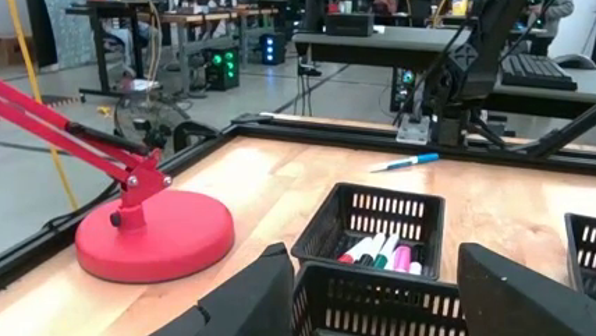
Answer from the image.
Q: How far is the spot at (3, 25) away from the spot at (591, 173)?
A. 178.6 inches B. 286.7 inches
A: A.
Q: The spot at (429, 88) is how far from the camera?
A. 59.8 inches B. 41.4 inches C. 28.6 inches D. 19.8 inches
A: C.
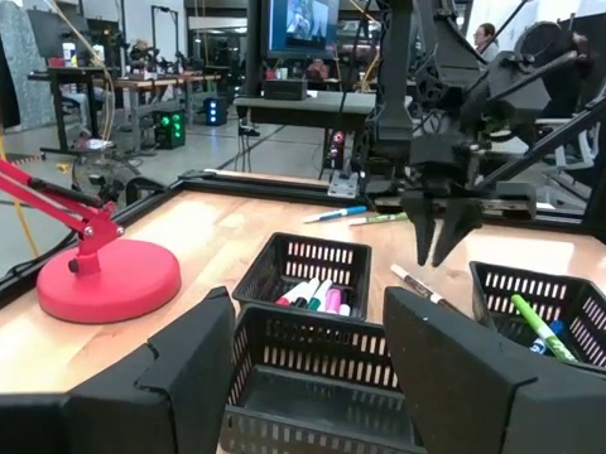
Q: How far is the spot at (392, 237) away from the spot at (587, 129)?
A. 13.1 inches B. 4.1 inches C. 7.3 inches D. 23.6 inches
A: A.
Q: The spot at (587, 129) is how far from the camera?
A. 25.6 inches B. 17.1 inches C. 38.5 inches
A: A.
